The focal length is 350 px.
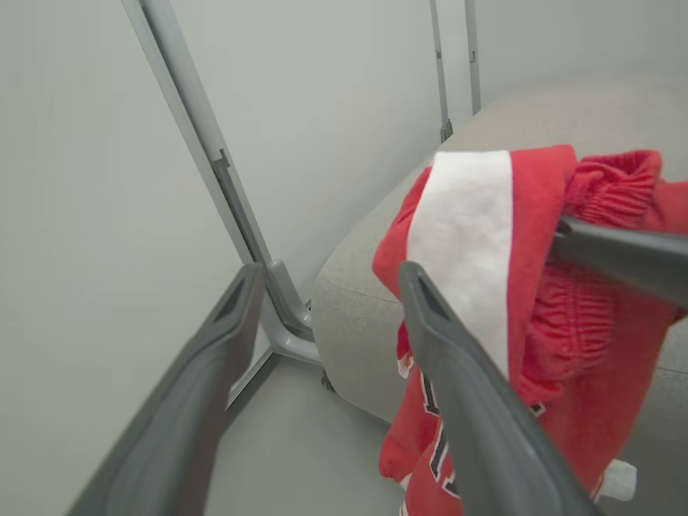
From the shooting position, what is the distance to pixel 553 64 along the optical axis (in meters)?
1.186

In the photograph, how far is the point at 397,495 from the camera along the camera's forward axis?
0.572 m

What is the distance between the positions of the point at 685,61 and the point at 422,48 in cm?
79.8

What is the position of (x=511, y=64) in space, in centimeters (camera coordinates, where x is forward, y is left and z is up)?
(128.5, -63.2, 73.0)

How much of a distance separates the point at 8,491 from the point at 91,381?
6.41 inches

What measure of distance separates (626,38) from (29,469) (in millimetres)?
1694

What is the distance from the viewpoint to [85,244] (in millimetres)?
484

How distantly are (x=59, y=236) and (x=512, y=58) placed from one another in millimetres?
1482

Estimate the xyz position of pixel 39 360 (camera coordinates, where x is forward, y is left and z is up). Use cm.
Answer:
(45.5, 40.8, -13.8)

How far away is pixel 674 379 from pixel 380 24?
111.4cm

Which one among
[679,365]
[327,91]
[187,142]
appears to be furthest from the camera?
[327,91]

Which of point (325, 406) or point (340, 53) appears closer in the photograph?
point (325, 406)

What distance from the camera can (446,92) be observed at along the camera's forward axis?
4.832 ft

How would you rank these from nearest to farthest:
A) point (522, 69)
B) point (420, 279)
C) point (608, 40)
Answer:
point (420, 279)
point (608, 40)
point (522, 69)

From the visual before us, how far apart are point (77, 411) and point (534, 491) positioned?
64.4cm

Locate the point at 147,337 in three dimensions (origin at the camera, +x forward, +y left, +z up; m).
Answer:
(0.577, 0.326, -0.131)

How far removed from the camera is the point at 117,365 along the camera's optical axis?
543mm

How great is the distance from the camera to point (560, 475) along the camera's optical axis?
0.052m

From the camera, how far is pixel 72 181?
460 mm

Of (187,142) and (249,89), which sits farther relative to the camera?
(249,89)

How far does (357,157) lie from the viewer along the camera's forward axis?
1025 millimetres

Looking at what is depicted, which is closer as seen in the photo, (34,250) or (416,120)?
(34,250)

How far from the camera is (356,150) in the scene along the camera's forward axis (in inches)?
39.90
